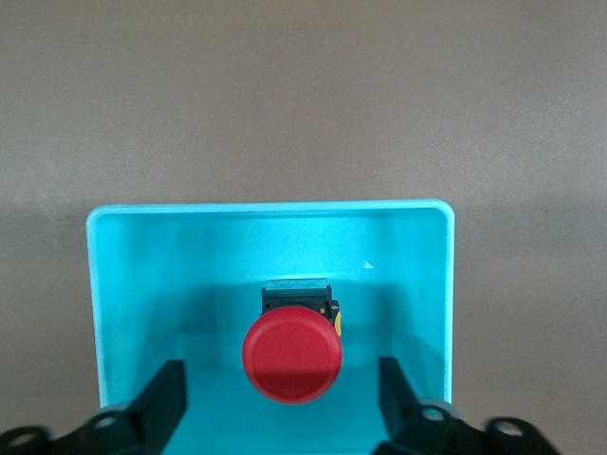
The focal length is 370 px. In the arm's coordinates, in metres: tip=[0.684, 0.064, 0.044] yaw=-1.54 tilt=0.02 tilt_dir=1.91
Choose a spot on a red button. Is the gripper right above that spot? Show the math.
Red button: pixel (291, 348)
Where the gripper would land: (283, 370)
Offset right in the picture ~ 0.005 m
Offset up in the picture ~ 0.016 m
Picture right, in the arm's axes = (cos(yaw), sin(yaw)) = (cos(-1.54), sin(-1.54)) = (0.031, -1.000)
Picture up, in the arm's axes = (-sin(yaw), cos(yaw)) = (1.000, 0.031)
Move = offset right * picture right + offset up * picture up = 0.005 * (0.031, -1.000) + 0.016 * (1.000, 0.031) = (0.016, -0.005) m
Target = tip + move = (0.684, 0.064) + (0.016, -0.005) = (0.700, 0.059) m
Distance to move = sqrt(0.016**2 + (-0.005)**2) = 0.017 m
Lined up (within 0.02 m)? 0.017 < 0.02, so yes
